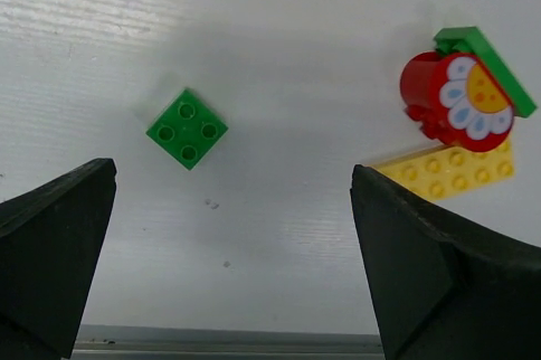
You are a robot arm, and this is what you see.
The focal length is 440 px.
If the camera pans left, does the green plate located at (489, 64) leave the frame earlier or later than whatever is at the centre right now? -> Earlier
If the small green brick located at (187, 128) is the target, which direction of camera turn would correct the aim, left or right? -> Left
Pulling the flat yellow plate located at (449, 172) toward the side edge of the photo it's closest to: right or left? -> Right
